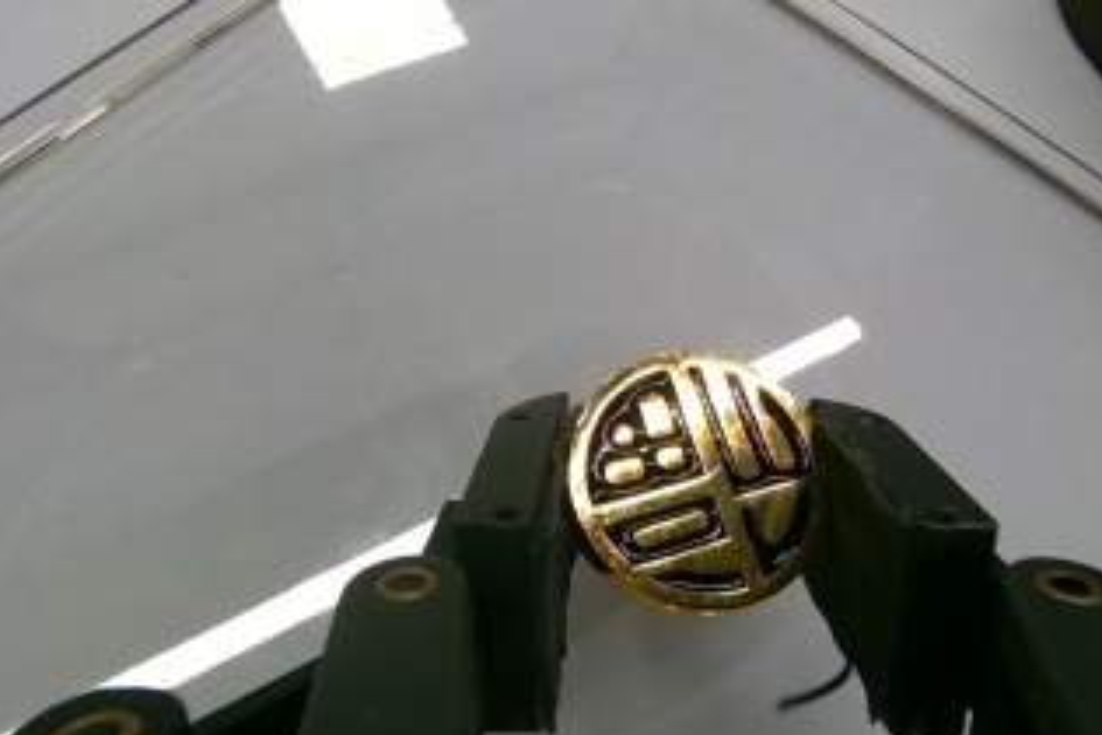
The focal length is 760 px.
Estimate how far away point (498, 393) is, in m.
0.131
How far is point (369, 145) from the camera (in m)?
0.144
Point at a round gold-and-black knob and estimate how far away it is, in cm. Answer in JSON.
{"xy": [690, 481], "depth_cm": 8.9}
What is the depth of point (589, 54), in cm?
16.1
